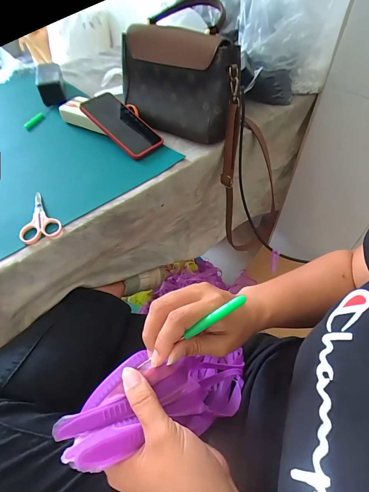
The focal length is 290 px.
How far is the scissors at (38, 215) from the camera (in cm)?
43.8
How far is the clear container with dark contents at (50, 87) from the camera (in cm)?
66.9
